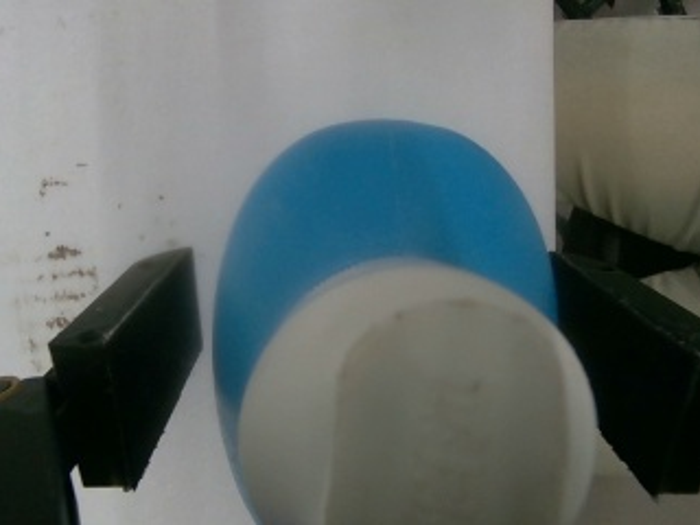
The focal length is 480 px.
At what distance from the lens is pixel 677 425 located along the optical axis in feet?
0.239

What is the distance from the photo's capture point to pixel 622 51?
0.347 meters

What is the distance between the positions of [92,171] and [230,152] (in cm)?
6.7

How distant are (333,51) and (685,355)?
0.628ft

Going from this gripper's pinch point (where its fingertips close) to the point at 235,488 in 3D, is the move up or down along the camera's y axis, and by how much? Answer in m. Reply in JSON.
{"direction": "down", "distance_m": 0.110}

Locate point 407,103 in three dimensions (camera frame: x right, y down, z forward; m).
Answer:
(0.026, -0.074, 0.221)

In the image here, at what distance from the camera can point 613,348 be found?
3.35 inches

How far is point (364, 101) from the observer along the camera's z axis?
220 mm

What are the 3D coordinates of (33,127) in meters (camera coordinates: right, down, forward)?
(-0.151, -0.064, 0.215)

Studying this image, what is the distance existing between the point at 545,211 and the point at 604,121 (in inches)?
6.68

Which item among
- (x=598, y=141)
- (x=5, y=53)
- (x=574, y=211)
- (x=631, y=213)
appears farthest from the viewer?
(x=574, y=211)

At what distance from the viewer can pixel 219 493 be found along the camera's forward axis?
240 mm

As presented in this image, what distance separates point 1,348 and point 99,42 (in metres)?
0.158

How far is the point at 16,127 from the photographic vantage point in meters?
0.214

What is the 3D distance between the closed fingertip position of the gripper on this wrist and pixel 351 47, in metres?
0.148

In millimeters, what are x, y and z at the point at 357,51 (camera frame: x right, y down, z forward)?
(3, -97, 217)

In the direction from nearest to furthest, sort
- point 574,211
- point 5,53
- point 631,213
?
point 5,53, point 631,213, point 574,211

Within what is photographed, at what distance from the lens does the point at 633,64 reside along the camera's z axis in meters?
0.344

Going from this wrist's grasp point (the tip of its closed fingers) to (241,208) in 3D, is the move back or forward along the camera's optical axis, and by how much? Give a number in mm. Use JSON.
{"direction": "forward", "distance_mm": 108}

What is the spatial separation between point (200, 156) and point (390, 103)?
0.092m

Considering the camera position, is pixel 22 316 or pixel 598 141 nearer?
pixel 22 316

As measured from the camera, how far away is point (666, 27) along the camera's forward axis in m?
0.350

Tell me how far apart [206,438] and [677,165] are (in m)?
0.367

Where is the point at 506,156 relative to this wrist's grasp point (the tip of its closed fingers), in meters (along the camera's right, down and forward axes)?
(0.069, -0.056, 0.113)

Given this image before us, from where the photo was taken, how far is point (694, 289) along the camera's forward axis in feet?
1.320

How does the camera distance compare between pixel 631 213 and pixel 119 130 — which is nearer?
pixel 119 130
